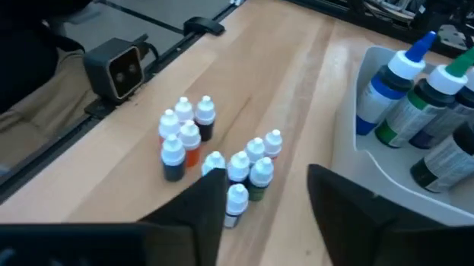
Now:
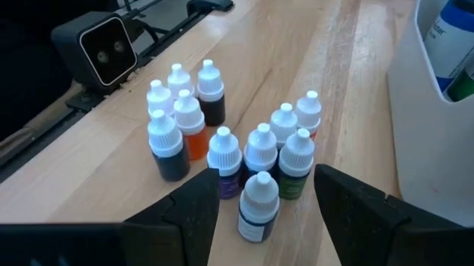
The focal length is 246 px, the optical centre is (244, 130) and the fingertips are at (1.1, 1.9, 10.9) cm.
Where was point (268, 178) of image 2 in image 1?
[242, 188]
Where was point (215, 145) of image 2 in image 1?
[209, 162]
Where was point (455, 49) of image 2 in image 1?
[376, 107]
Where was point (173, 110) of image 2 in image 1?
[178, 131]
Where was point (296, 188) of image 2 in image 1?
[259, 194]
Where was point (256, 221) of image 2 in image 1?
[231, 213]
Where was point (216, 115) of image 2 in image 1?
[207, 133]
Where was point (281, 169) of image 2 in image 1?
[250, 181]
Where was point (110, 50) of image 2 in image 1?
[126, 71]
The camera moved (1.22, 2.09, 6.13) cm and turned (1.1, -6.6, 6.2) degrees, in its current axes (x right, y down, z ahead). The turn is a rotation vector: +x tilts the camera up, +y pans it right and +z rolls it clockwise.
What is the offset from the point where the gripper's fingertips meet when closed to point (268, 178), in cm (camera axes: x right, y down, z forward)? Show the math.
Match in image 1: (242, 188)
Lens distortion: small
Corrected for the turn = (242, 188) rotated by (-1.1, 6.6, -6.2) degrees = (277, 192)
Shift in y = 192 - 178 = 14 px
Pixels from centre = 192 - 130 = 62 px
Depth = (focal length * move down - pixels from centre * move ahead) / shift = (246 * 2.09 - 62 * 6.13) / 14 = (514.14 - 380.06) / 14 = 134.08 / 14 = 9.6 cm
Right of the camera = (x - centre x) * depth / focal length = (268 - 244) * 9.6 / 246 = 0.9 cm
Down from the camera = (y - centre y) * depth / focal length = (178 - 130) * 9.6 / 246 = 1.9 cm
From the fingertips = (right, down, depth) - fingertips = (0.9, 1.9, 9.6) - (1.1, 1.9, 10.9) = (-0.2, 0.0, -1.3) cm
Would closing now pinch that exact spot? yes
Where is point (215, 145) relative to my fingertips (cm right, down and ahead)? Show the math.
Match in image 1: (209, 162)
Lens distortion: small
Corrected for the turn = (209, 162) rotated by (-1.1, 6.6, -6.2) degrees = (241, 169)
Shift in x = 241 - 215 = 26 px
Pixels from centre = 241 - 244 = -3 px
Depth = (focal length * move right - pixels from centre * move ahead) / shift = (246 * 1.22 - (-3) * 6.13) / 26 = (300.12 - (-18.39)) / 26 = 318.51 / 26 = 12.3 cm
Right of the camera = (x - centre x) * depth / focal length = (215 - 244) * 12.3 / 246 = -1.5 cm
Down from the camera = (y - centre y) * depth / focal length = (145 - 130) * 12.3 / 246 = 0.8 cm
From the fingertips = (right, down, depth) - fingertips = (-1.5, 0.8, 12.3) - (1.1, 1.9, 10.9) = (-2.6, -1.1, 1.4) cm
Would closing now pinch that exact spot? no
